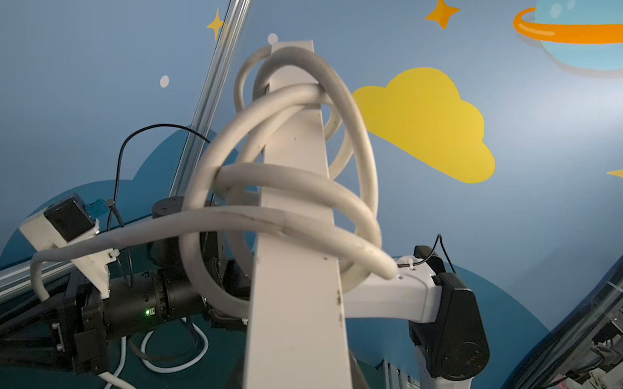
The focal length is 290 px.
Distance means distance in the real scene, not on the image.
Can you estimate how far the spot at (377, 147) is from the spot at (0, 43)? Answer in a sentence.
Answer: A string stretched from the spot at (0, 43) to the spot at (377, 147) would measure 641 millimetres.
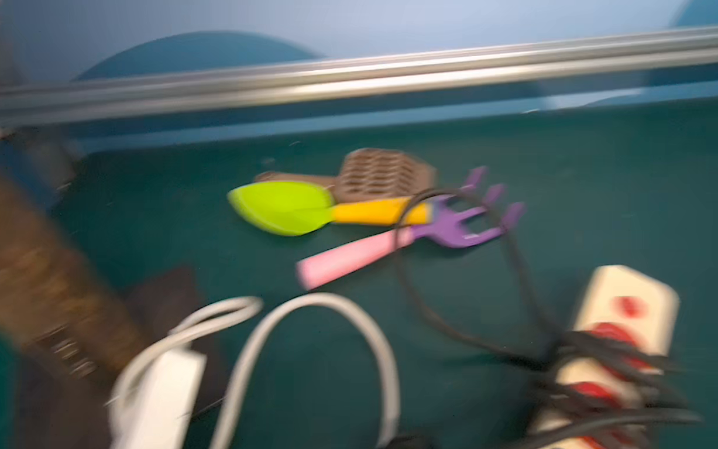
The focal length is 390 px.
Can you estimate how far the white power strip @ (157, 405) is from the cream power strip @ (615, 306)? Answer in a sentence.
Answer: A string stretched from the cream power strip @ (615, 306) to the white power strip @ (157, 405) would measure 270 millimetres.
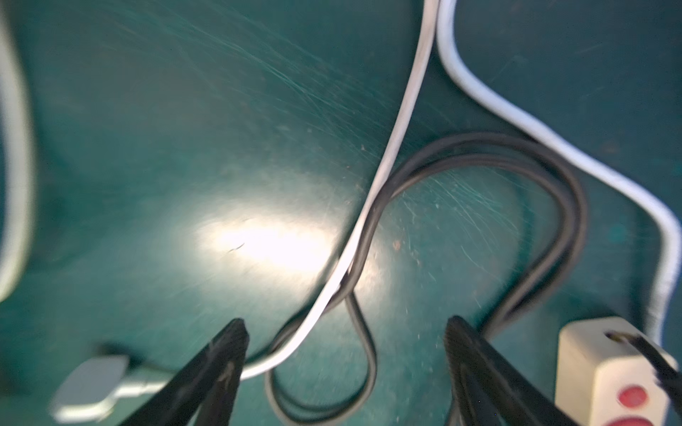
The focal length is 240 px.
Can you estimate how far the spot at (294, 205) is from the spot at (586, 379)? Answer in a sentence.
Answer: A string stretched from the spot at (586, 379) to the spot at (294, 205) would measure 226 millimetres.
